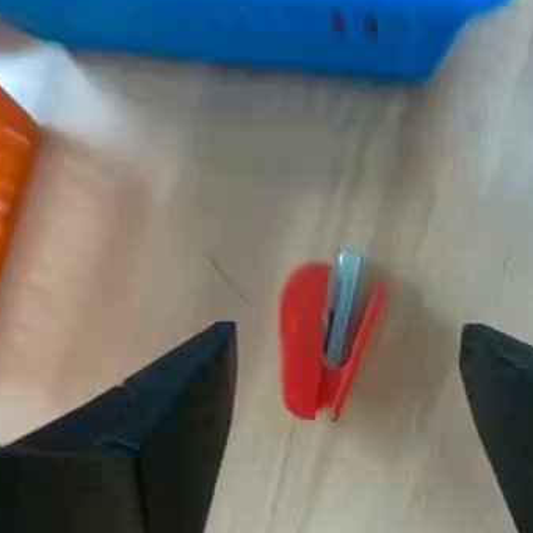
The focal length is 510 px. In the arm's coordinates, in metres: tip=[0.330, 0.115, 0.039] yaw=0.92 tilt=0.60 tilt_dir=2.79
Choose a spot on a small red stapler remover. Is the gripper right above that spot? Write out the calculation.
Small red stapler remover: at (328, 315)
Where the gripper would land: (366, 361)
Error right in the image ~ -0.010 m
Error up in the image ~ 0.013 m
Image right, in the arm's axes = (cos(yaw), sin(yaw)) = (cos(0.92), sin(0.92)) = (0.606, 0.796)
Image up, in the arm's axes = (-sin(yaw), cos(yaw)) = (-0.796, 0.606)
Move = error right * image right + error up * image up = -0.010 * (0.606, 0.796) + 0.013 * (-0.796, 0.606) = (-0.016, 0.000) m
Target = tip + move = (0.330, 0.115) + (-0.016, 0.000) = (0.314, 0.115) m
Length of the move = sqrt((-0.016)**2 + 0.000**2) = 0.016 m
Lined up (within 0.02 m)? 0.016 < 0.02, so yes
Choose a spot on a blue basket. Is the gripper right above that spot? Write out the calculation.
Blue basket: at (367, 29)
Where the gripper would land: (366, 361)
Error right in the image ~ 0.007 m
Error up in the image ~ 0.067 m
Image right, in the arm's axes = (cos(yaw), sin(yaw)) = (cos(0.92), sin(0.92)) = (0.606, 0.796)
Image up, in the arm's axes = (-sin(yaw), cos(yaw)) = (-0.796, 0.606)
Move = error right * image right + error up * image up = 0.007 * (0.606, 0.796) + 0.067 * (-0.796, 0.606) = (-0.049, 0.046) m
Target = tip + move = (0.330, 0.115) + (-0.049, 0.046) = (0.281, 0.161) m
Length of the move = sqrt((-0.049)**2 + 0.046**2) = 0.067 m
Lined up (within 0.02 m)? 0.067 >= 0.02, so no
